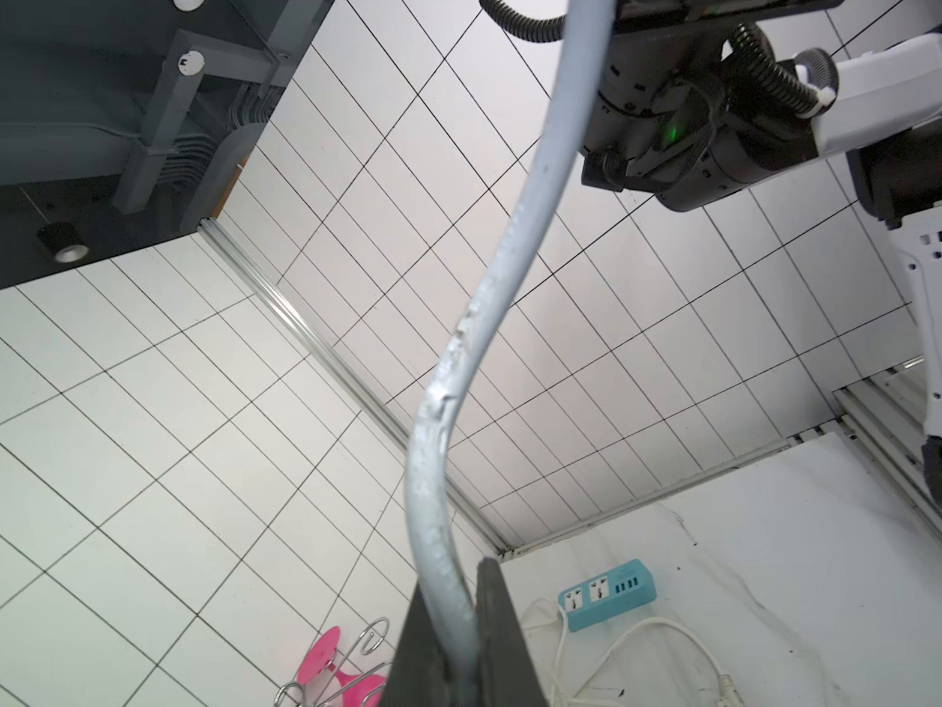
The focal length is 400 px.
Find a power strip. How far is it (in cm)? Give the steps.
Position in the image: (617, 590)
Edges: (567, 612), (651, 576)
Size in pixels = √((651 − 567)² + (612 − 576)²) = 91 px
True size ≈ 14.1 cm
Distance from the camera = focal length × true size / size in pixels = 400 × 14.1 / 91 = 62.0 cm
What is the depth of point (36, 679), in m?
0.403
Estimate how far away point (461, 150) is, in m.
0.608
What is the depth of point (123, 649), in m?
0.452
